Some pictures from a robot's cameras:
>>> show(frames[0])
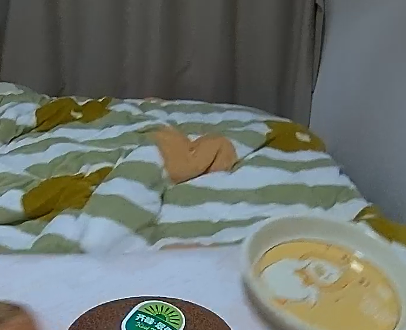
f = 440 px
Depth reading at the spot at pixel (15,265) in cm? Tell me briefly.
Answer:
Roughly 41 cm from the viewpoint.
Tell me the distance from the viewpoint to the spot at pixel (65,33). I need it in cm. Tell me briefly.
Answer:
Depth: 142 cm.
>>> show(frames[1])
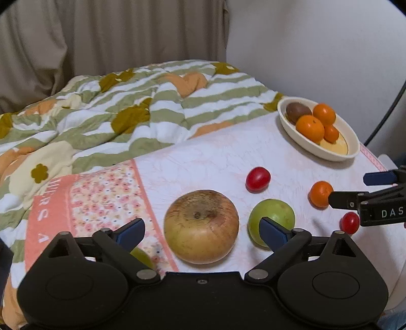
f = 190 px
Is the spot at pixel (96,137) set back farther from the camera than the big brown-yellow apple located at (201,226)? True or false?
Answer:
True.
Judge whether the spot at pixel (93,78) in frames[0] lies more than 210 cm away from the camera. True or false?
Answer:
False.
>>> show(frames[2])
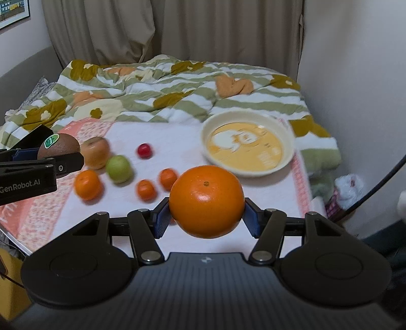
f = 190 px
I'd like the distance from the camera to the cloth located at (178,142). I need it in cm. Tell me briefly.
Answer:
About 42 cm.
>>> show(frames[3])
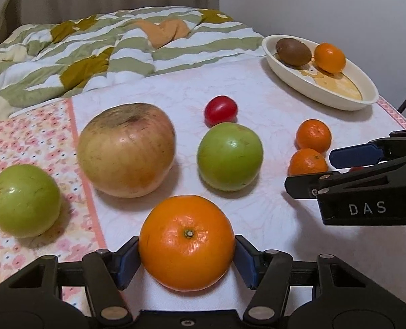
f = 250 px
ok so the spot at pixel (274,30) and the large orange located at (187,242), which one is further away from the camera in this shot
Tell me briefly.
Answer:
Probably the spot at pixel (274,30).
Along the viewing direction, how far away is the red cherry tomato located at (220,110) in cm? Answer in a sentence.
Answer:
The red cherry tomato located at (220,110) sits about 24 cm away.
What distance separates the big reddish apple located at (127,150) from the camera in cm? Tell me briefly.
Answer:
Roughly 15 cm.
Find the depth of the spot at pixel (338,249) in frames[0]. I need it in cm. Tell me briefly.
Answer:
About 50 cm from the camera.
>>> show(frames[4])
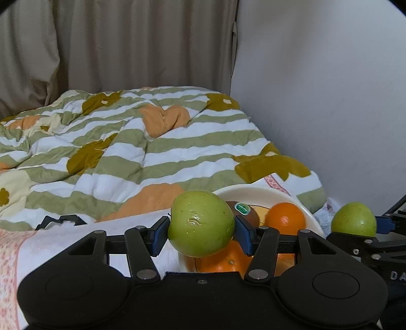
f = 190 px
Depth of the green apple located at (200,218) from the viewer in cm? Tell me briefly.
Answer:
13 cm from the camera.
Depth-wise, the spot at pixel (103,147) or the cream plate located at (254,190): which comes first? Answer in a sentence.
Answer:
The closer one is the cream plate located at (254,190).
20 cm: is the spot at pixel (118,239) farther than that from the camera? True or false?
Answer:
False.
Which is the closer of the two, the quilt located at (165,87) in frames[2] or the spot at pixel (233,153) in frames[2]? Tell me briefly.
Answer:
the spot at pixel (233,153) in frames[2]
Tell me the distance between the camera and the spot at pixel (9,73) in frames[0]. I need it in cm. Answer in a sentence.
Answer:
The depth is 139 cm.
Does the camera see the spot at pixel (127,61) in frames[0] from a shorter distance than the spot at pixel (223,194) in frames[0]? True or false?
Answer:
False.
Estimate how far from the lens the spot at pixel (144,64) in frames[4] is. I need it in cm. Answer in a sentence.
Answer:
The spot at pixel (144,64) in frames[4] sits about 102 cm away.
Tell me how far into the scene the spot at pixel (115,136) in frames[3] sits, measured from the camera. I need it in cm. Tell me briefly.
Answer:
Around 15 cm.
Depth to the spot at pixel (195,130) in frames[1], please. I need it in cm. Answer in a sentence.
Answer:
It's roughly 61 cm from the lens.
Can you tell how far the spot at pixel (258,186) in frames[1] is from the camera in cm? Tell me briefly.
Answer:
Roughly 24 cm from the viewpoint.
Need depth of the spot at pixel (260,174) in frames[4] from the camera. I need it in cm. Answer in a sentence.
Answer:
It's 49 cm away.
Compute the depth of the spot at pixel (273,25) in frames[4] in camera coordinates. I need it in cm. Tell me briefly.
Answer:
Depth: 66 cm.
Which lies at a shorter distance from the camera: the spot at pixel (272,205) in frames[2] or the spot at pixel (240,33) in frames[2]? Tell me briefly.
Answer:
Closer: the spot at pixel (272,205) in frames[2]
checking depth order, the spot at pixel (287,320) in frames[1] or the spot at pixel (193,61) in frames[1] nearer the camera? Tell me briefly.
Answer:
Should be the spot at pixel (287,320) in frames[1].
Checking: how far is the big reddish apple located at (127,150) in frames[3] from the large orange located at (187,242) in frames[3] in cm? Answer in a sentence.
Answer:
My estimate is 7 cm.
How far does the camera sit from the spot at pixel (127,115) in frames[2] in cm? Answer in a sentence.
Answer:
It's about 83 cm away.
